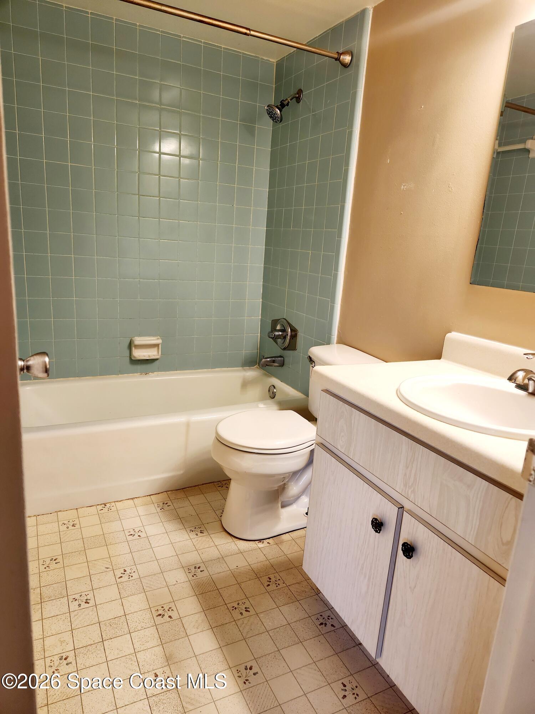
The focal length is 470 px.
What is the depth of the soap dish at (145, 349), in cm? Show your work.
Edges: (129, 348), (161, 348)
Real span ≈ 17.6 cm
Span in pixels = 161 - 129 = 32 px
Depth = focal length * real span / span in pixels = 470 * 17.6 / 32 = 258.5 cm
